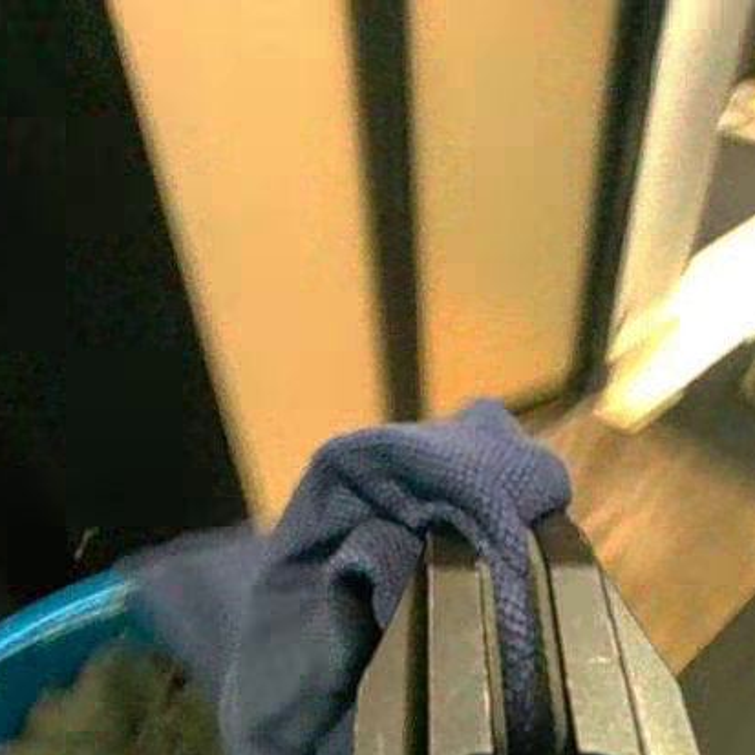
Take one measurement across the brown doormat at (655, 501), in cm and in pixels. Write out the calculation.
Actual size ≈ 36.3 cm
Opposite edges: (569, 415), (750, 596)
Size in the image = √((750 - 569)² + (596 - 415)²) = 256 px
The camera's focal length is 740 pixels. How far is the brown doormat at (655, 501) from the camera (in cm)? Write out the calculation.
Depth = focal length · actual size / size in the image = 740 · 36.3 / 256 = 104.9 cm
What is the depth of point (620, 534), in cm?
96.5
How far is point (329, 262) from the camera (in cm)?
77.4
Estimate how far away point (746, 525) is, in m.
0.964
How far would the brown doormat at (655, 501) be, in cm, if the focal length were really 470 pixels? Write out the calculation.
Depth = focal length · actual size / size in the image = 470 · 36.3 / 256 = 66.6 cm
